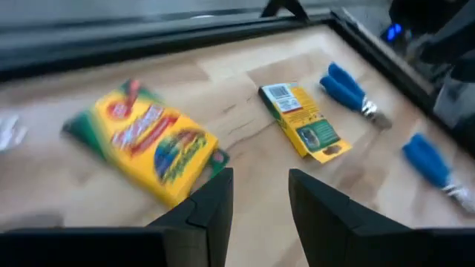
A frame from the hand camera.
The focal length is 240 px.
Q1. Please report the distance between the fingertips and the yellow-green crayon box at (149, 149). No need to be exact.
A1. 11 centimeters.

